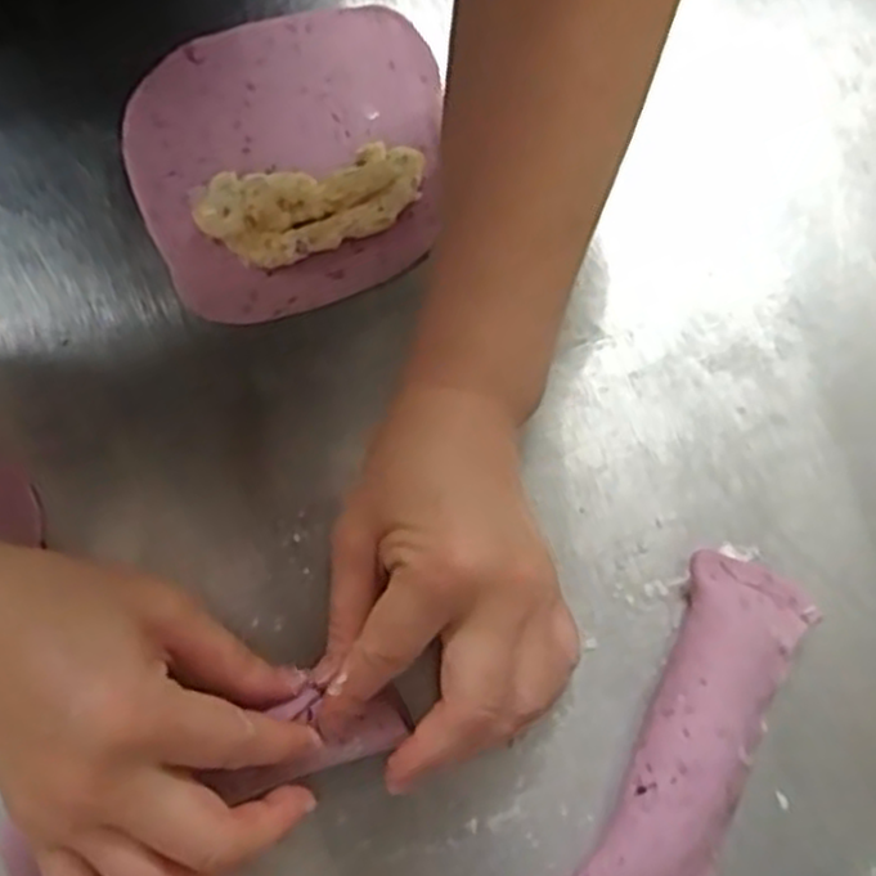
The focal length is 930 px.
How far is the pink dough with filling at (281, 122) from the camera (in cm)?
40.9
